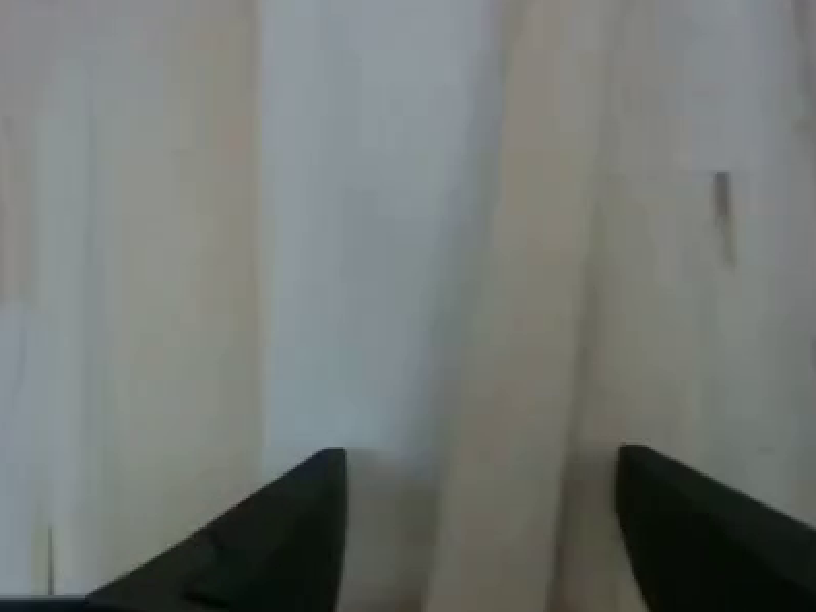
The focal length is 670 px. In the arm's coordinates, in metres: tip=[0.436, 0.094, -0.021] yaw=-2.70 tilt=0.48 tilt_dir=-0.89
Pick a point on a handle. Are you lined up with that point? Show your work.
Handle: pixel (503, 499)
Going straight down, the gripper lands at: (493, 478)
Error right in the image ≈ 0.002 m
Error up in the image ≈ -0.002 m
Image right, in the arm's axes = (cos(yaw), sin(yaw)) = (cos(-2.70), sin(-2.70)) = (-0.904, -0.427)
Image up, in the arm's axes = (-sin(yaw), cos(yaw)) = (0.427, -0.904)
Move = error right × image right + error up × image up = 0.002 × (-0.904, -0.427) + (-0.002) × (0.427, -0.904) = (-0.003, 0.001) m
Target = tip + move = (0.436, 0.094) + (-0.003, 0.001) = (0.433, 0.095) m
Distance to move = √((-0.003)² + 0.001²) = 0.003 m
Lined up (within 0.02 m)? 0.003 < 0.02, so yes
